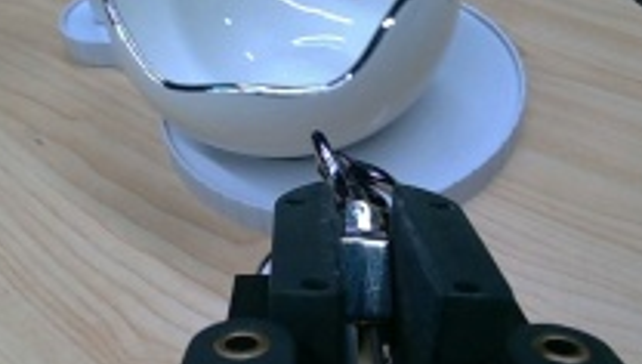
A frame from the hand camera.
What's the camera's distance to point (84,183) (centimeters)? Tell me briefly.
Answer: The z-distance from the camera to point (84,183) is 30.5 cm.
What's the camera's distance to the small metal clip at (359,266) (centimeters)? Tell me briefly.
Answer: The z-distance from the camera to the small metal clip at (359,266) is 9.9 cm.
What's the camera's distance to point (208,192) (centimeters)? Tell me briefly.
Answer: The z-distance from the camera to point (208,192) is 28.2 cm.
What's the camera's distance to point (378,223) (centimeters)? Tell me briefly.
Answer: The z-distance from the camera to point (378,223) is 10.8 cm.
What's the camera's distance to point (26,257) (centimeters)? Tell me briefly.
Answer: The z-distance from the camera to point (26,257) is 27.9 cm.
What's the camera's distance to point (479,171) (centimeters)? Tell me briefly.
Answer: The z-distance from the camera to point (479,171) is 27.2 cm.
